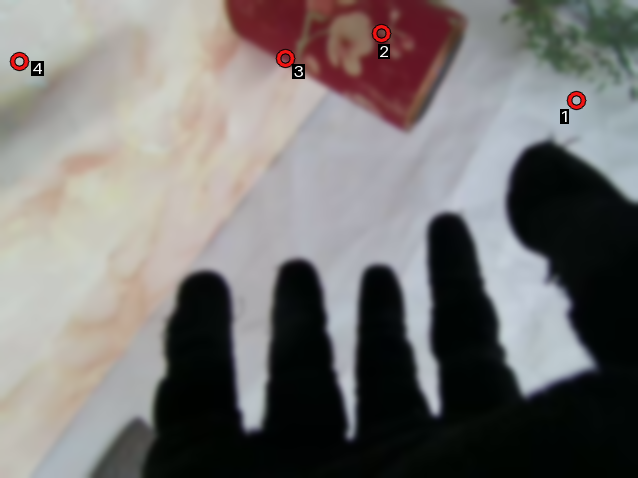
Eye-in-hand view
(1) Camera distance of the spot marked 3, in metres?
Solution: 0.300
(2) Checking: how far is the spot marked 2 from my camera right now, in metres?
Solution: 0.250
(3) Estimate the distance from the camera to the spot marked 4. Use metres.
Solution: 0.198
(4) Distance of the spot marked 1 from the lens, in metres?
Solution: 0.574
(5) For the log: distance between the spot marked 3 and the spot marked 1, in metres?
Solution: 0.556
